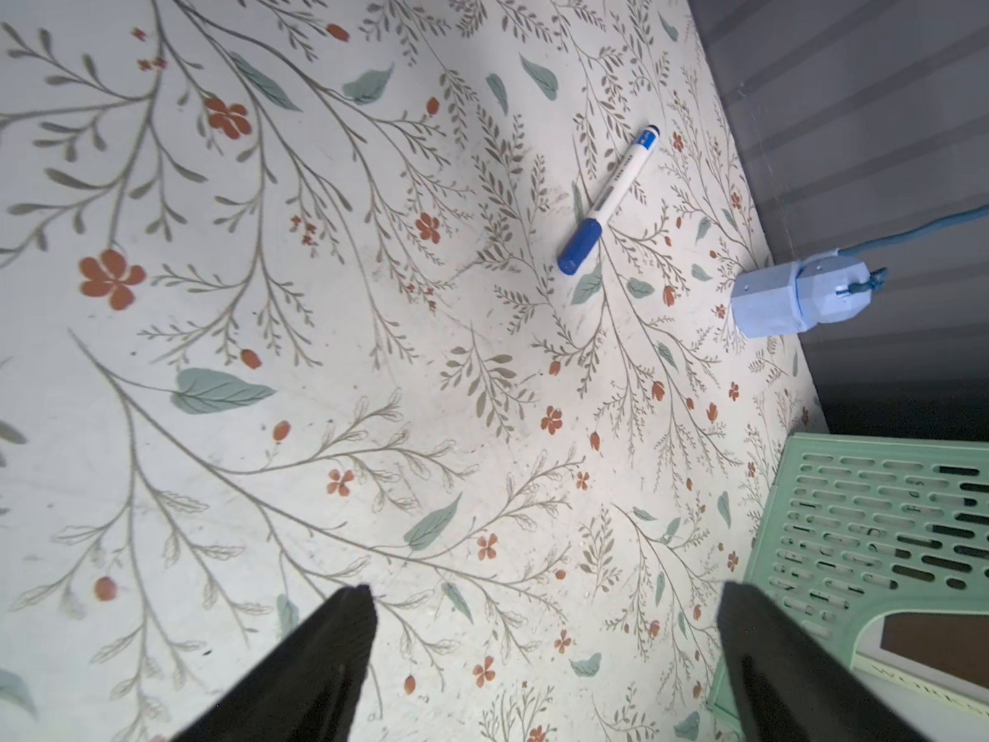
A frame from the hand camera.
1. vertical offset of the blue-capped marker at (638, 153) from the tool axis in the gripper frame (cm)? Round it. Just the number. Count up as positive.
8
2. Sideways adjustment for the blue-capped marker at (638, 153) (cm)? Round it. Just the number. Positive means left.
-7
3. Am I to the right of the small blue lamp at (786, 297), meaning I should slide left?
No.
